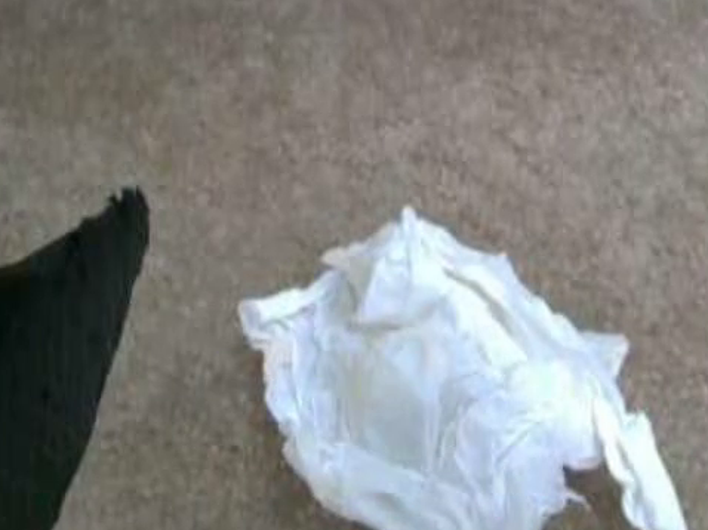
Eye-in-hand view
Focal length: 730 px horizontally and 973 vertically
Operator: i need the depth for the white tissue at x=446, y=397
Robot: ~195 millimeters
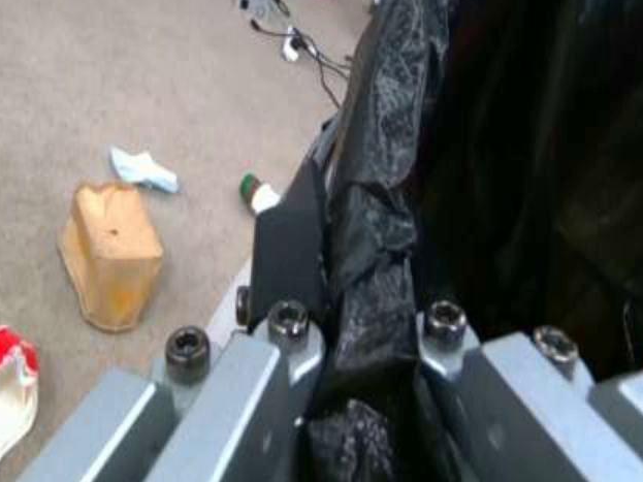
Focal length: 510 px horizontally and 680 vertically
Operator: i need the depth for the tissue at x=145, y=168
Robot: ~877 millimeters
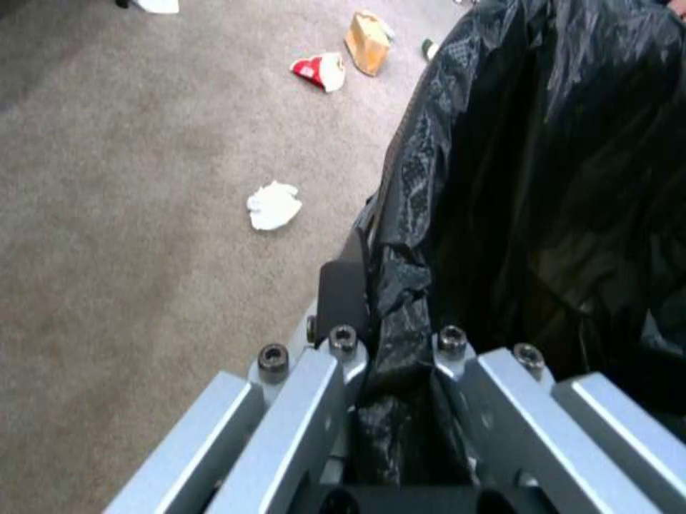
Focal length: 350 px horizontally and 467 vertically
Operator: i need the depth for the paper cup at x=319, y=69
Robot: ~930 millimeters
